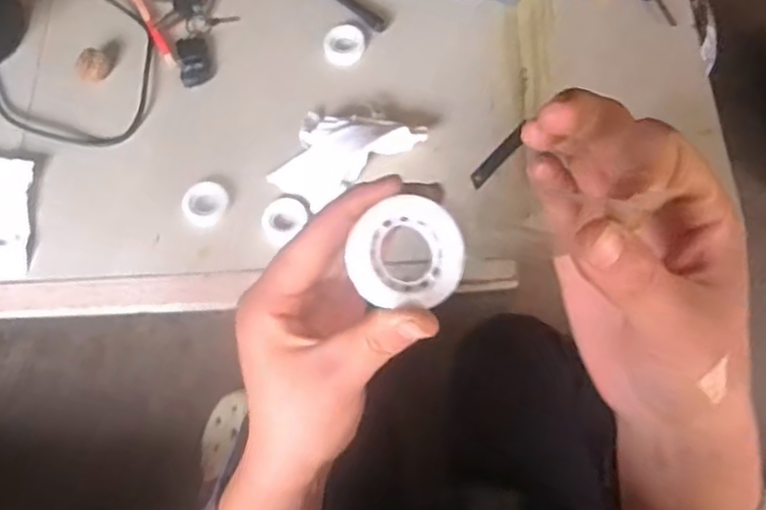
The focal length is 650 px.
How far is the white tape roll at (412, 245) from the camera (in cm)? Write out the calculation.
Opposite edges: (343, 252), (465, 252)
True size ≈ 5.2 cm
Size in pixels = 465 − 343 = 122 px
Distance = focal length × true size ÷ size in pixels = 650 × 5.2 ÷ 122 = 27.7 cm
